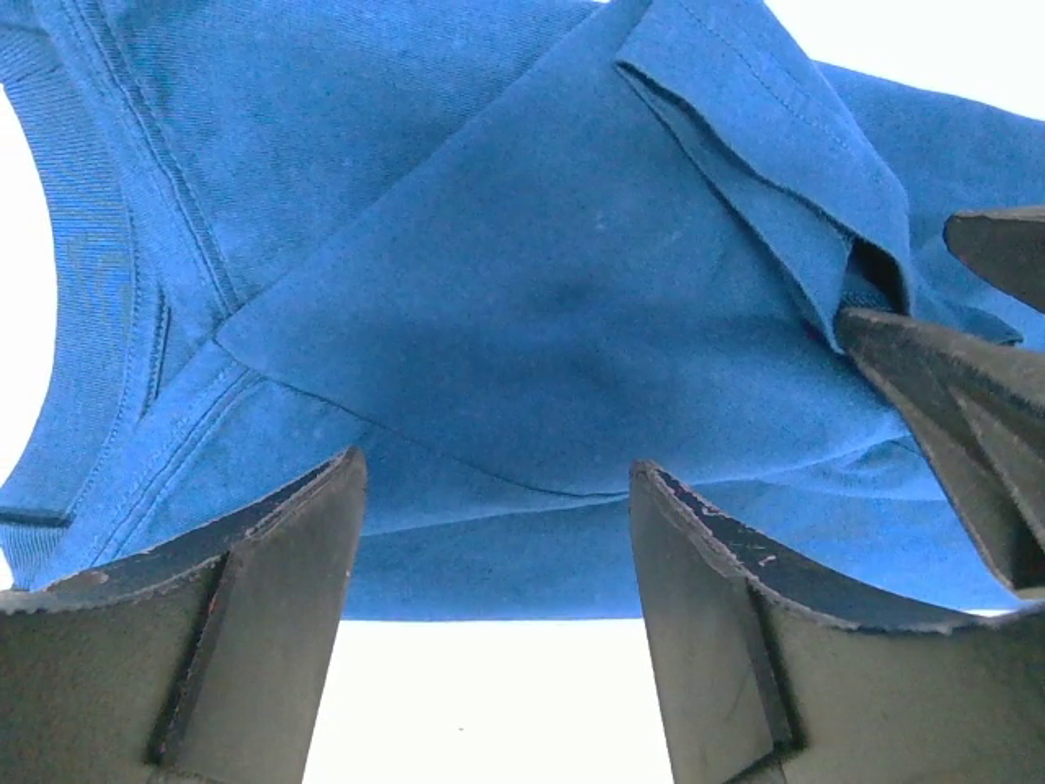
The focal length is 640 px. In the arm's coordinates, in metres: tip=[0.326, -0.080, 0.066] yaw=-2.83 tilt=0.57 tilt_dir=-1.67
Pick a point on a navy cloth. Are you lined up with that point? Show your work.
Navy cloth: at (520, 249)
Going straight down, the gripper lands at: (468, 412)
Offset right in the picture ~ 0.017 m
Offset up in the picture ~ 0.045 m
Picture right, in the arm's axes = (cos(yaw), sin(yaw)) = (cos(-2.83), sin(-2.83)) = (-0.952, -0.307)
Picture up, in the arm's axes = (-sin(yaw), cos(yaw)) = (0.307, -0.952)
Move = offset right * picture right + offset up * picture up = 0.017 * (-0.952, -0.307) + 0.045 * (0.307, -0.952) = (-0.002, -0.048) m
Goal = tip + move = (0.326, -0.080) + (-0.002, -0.048) = (0.324, -0.128) m
Distance to move = sqrt((-0.002)**2 + (-0.048)**2) = 0.048 m
Lined up (within 0.02 m)? 0.048 >= 0.02, so no
